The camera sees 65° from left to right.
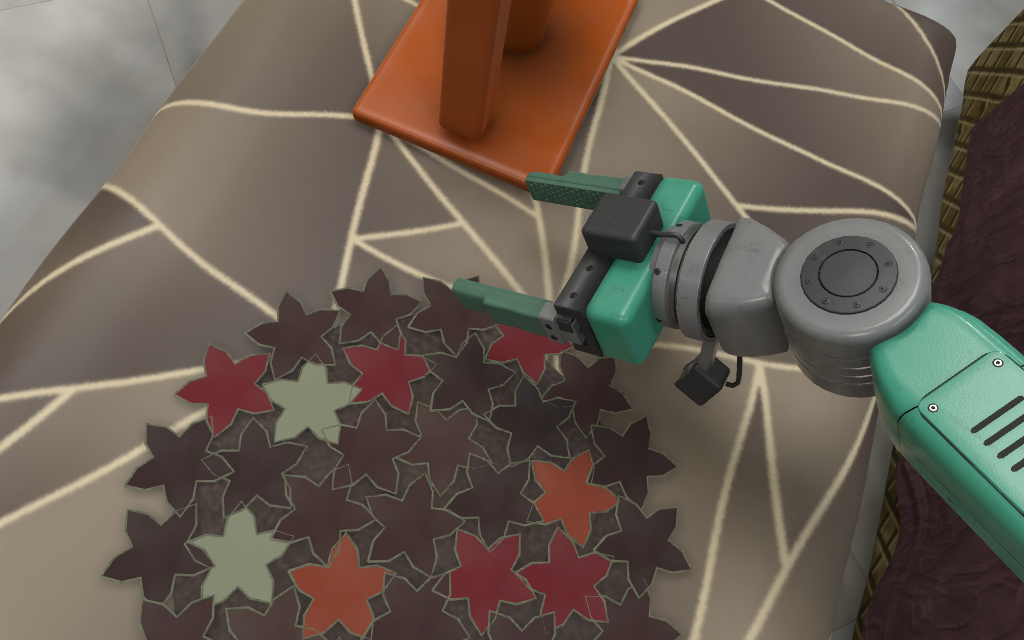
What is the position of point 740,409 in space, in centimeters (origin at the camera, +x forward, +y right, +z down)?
(58.9, 16.7, 6.5)

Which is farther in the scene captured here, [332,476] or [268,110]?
[268,110]

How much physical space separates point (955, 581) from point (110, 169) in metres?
1.09

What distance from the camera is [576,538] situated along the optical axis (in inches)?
21.05

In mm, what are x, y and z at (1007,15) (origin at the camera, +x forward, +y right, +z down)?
(1420, 872, -536)

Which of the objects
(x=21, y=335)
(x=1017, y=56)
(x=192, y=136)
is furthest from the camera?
(x=1017, y=56)

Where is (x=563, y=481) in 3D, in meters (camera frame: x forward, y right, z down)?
(0.549, 0.035, 0.110)

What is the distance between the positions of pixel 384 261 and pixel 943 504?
614mm

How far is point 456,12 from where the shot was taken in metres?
0.52

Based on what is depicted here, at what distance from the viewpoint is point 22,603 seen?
1.576 feet

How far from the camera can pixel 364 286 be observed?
587 mm

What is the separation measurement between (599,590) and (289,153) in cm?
39.5

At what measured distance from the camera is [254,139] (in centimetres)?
62.7

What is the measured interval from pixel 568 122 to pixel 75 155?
764mm

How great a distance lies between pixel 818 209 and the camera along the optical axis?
2.195 ft

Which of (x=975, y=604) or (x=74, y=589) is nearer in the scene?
(x=74, y=589)

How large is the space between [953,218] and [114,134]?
3.798ft

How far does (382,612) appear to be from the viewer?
502 mm

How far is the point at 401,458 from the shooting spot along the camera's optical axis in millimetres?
541

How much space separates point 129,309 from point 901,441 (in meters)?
0.49

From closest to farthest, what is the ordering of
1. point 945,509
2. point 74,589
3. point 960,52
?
point 74,589 → point 945,509 → point 960,52

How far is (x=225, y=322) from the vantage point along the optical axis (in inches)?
22.29

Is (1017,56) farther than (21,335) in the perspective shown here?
Yes
